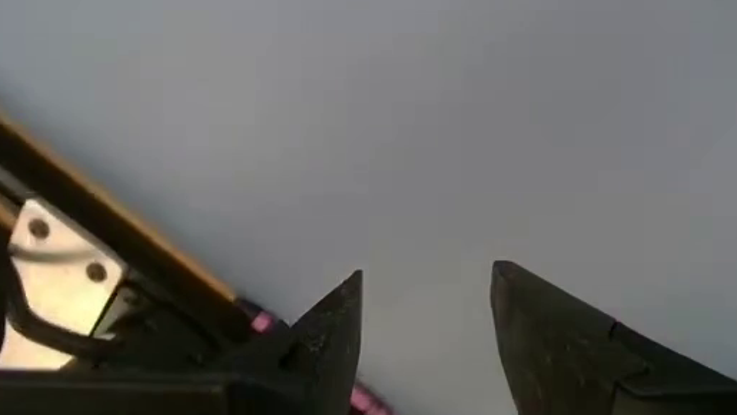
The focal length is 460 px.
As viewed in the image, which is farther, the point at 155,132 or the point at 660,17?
the point at 155,132

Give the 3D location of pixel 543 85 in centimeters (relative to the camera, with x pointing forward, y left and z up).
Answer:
(15.0, -5.7, 4.0)

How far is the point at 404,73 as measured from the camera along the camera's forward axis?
0.518 feet

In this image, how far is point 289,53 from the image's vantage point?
0.536 feet

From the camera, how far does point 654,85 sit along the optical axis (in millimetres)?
143

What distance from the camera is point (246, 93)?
0.567ft

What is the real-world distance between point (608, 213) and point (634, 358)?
0.113m

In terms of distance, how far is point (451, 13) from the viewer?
0.147 m

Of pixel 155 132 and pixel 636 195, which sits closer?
pixel 636 195

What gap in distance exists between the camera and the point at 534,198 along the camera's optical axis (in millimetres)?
166

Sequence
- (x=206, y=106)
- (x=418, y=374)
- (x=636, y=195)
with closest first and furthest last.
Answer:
(x=636, y=195) → (x=206, y=106) → (x=418, y=374)

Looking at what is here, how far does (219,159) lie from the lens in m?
0.186

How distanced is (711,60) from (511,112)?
60mm

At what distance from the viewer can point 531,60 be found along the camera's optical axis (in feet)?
0.485

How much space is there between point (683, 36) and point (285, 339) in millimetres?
145

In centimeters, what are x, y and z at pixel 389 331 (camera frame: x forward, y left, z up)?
(20.3, -0.9, -5.4)

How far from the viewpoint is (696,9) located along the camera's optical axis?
133 mm

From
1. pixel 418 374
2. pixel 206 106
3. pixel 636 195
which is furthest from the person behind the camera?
pixel 418 374

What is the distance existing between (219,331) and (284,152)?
0.084m

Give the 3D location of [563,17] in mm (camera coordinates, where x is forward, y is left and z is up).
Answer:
(141, -60, 59)

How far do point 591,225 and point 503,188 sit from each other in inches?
1.36

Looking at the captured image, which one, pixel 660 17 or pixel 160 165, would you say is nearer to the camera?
pixel 660 17

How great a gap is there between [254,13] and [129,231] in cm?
11.1
